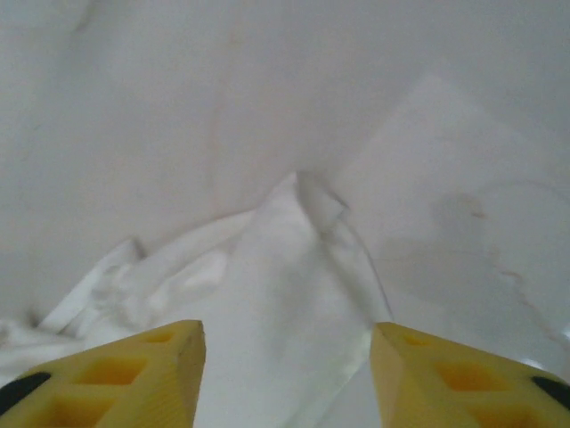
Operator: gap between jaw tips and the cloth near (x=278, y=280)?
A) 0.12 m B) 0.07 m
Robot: A
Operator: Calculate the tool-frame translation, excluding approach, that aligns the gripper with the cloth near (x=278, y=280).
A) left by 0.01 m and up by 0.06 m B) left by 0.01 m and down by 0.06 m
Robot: B
